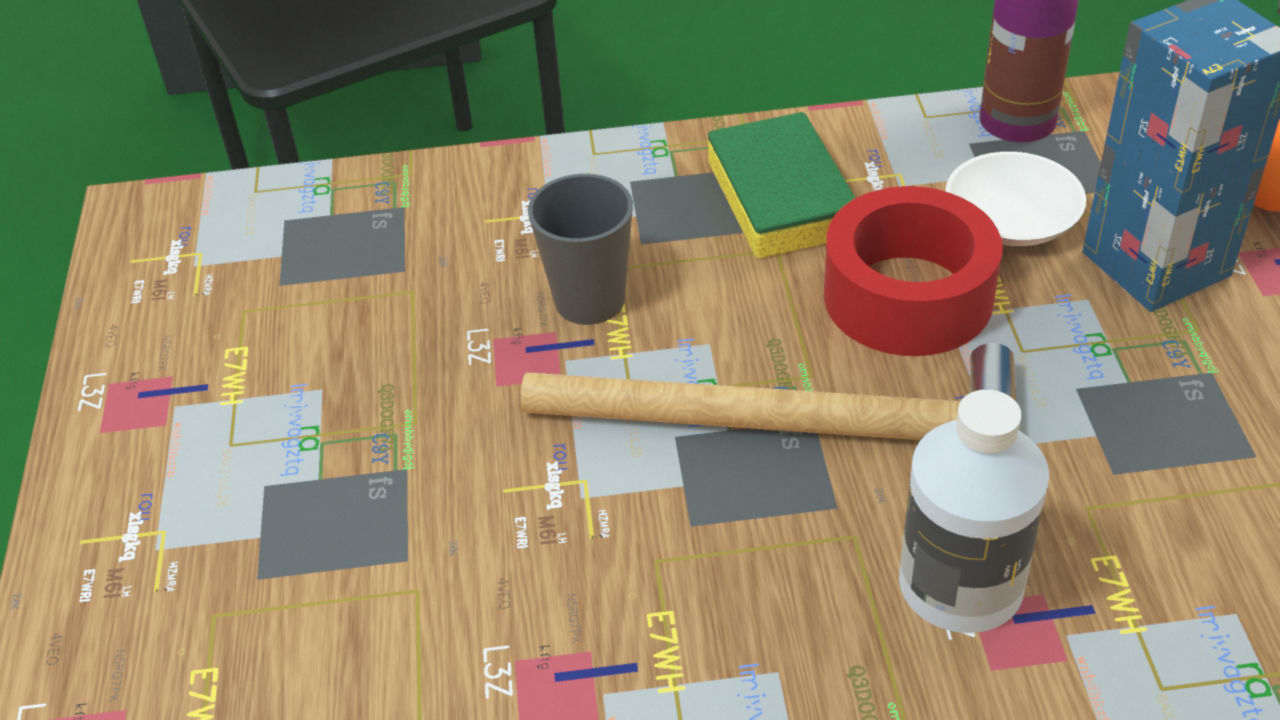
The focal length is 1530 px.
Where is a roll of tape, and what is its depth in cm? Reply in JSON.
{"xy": [917, 236], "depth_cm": 101.4}
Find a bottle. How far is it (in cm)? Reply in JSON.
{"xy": [972, 516], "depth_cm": 75.1}
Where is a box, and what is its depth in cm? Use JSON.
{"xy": [1185, 148], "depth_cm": 89.2}
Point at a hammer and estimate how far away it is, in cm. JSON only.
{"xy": [763, 402], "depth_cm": 91.0}
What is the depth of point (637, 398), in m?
0.919
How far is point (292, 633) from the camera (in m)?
0.840
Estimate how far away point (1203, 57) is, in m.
0.865
